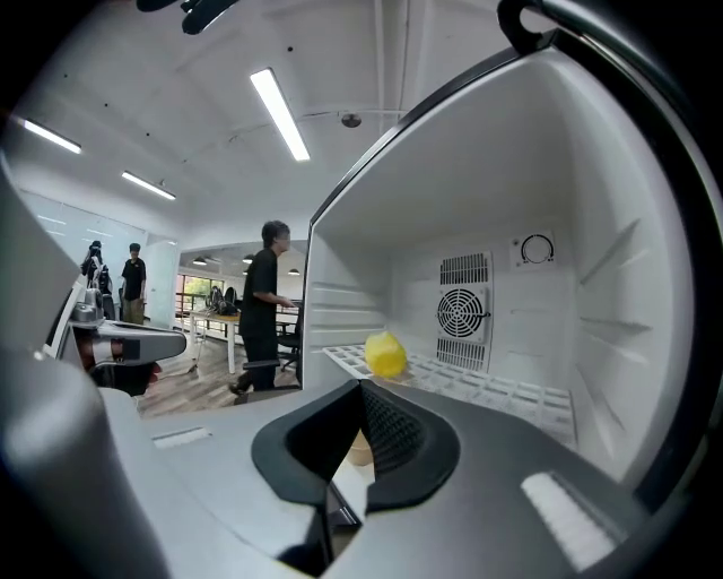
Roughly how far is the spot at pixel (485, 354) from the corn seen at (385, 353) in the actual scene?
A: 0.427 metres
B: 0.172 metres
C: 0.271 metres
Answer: B
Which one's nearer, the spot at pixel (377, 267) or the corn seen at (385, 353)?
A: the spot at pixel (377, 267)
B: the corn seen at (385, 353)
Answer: B
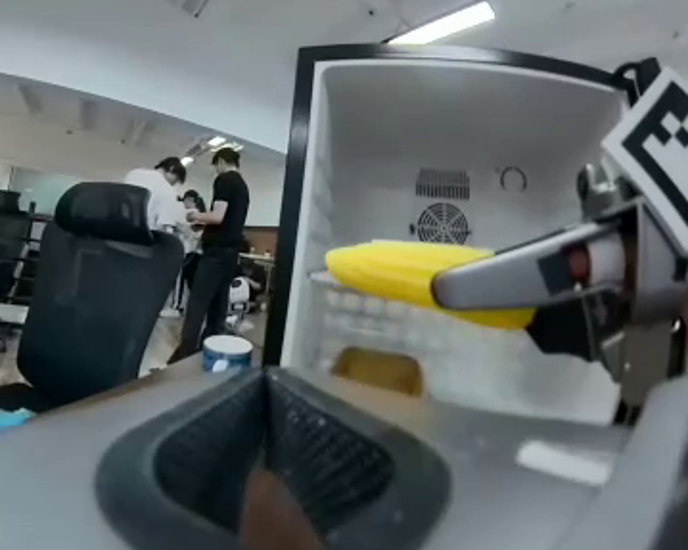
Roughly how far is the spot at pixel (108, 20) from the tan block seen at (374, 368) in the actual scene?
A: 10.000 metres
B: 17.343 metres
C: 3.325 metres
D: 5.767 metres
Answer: C
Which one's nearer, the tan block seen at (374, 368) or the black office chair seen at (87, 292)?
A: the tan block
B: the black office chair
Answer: A
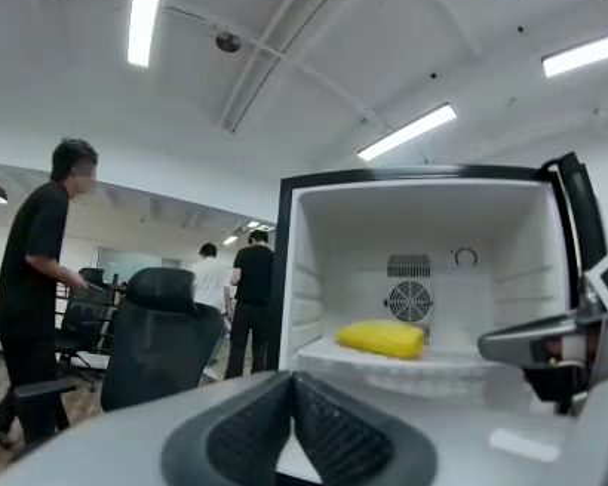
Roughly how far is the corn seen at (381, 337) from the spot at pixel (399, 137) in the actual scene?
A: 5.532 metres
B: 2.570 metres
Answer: B
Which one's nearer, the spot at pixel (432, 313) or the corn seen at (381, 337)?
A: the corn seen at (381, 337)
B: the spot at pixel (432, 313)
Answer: A
